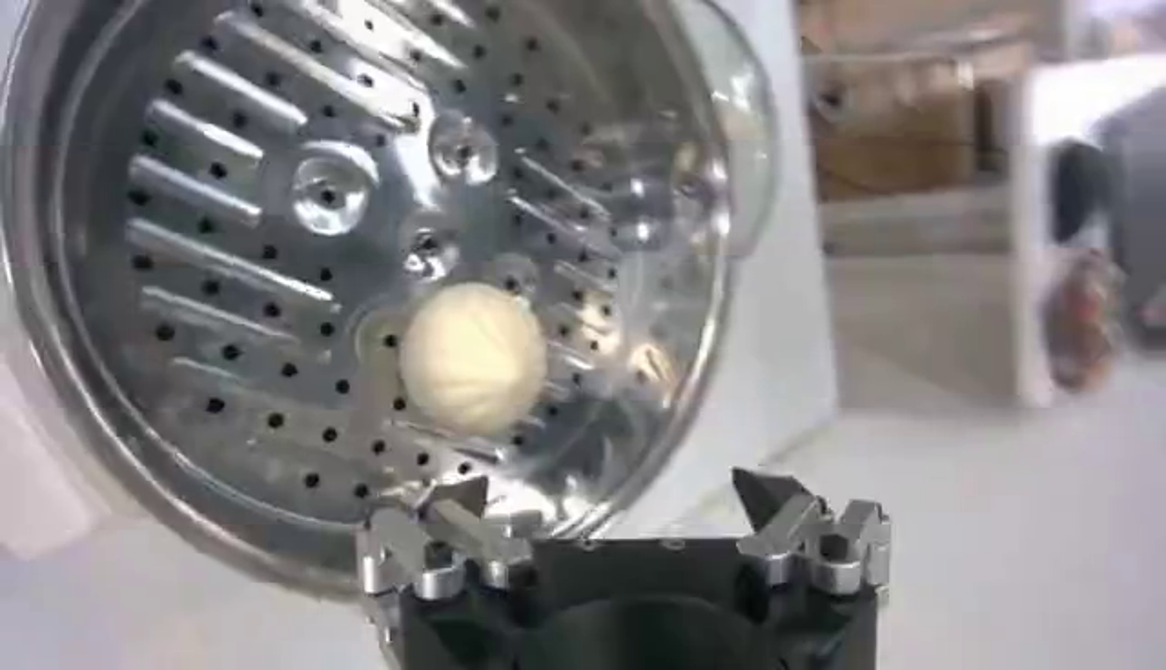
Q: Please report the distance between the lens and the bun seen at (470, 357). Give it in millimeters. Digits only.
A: 271
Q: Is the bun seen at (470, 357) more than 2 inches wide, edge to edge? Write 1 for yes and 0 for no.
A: 1
